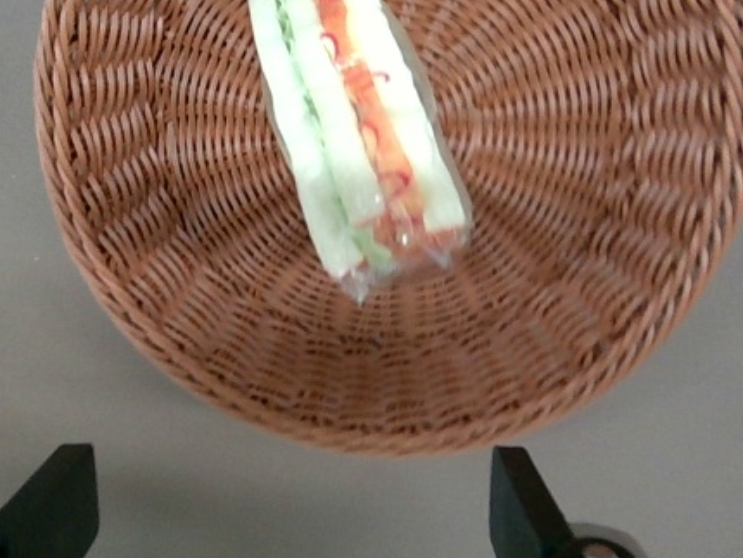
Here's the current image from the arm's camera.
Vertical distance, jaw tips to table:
181 millimeters.
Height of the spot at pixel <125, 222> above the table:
35 millimeters.
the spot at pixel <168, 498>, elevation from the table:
0 millimeters.
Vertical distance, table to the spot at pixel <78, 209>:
55 millimeters.
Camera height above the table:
325 millimeters.
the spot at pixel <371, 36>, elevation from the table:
84 millimeters.
